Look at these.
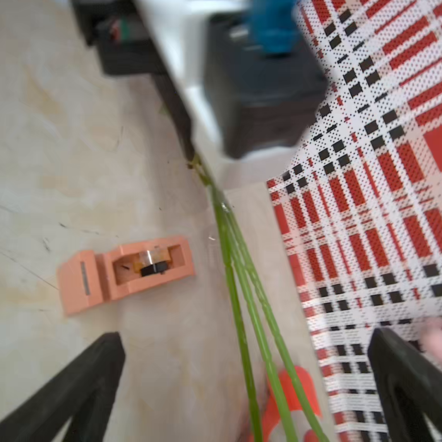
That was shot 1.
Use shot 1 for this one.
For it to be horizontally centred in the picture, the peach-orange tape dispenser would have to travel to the right.
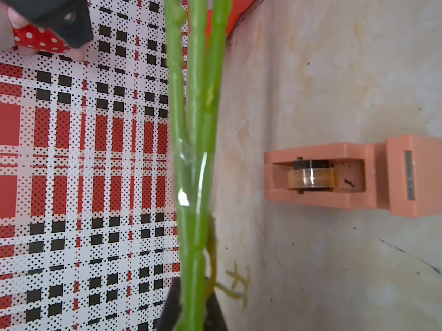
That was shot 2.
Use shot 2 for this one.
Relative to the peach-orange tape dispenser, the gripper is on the left.
